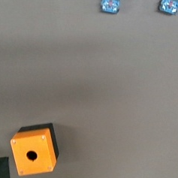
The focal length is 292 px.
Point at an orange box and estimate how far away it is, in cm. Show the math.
Location: (33, 149)
Endpoints: (30, 129), (37, 173)
Apparent size = √((37 − 30)² + (173 − 129)²) = 45 px
Physical size ≈ 8.8 cm
Distance from the camera = focal length × physical size / apparent size = 292 × 8.8 / 45 = 57.1 cm
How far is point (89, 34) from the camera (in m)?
0.589
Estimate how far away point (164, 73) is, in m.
0.601
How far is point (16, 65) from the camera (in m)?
0.604
